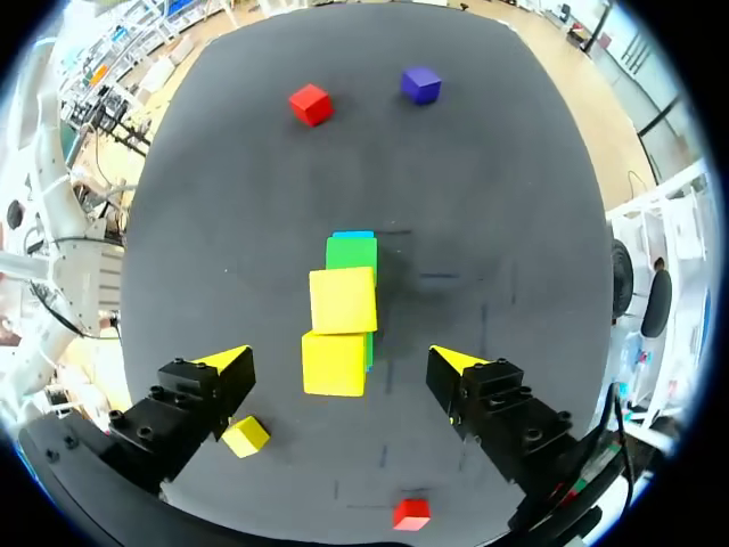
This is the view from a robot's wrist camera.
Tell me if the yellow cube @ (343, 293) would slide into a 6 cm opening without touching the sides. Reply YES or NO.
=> YES.
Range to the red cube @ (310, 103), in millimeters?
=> Looks like 196 mm.
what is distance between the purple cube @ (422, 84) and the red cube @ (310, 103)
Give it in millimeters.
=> 114 mm or so.
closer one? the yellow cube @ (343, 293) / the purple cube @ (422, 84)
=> The yellow cube, I think.
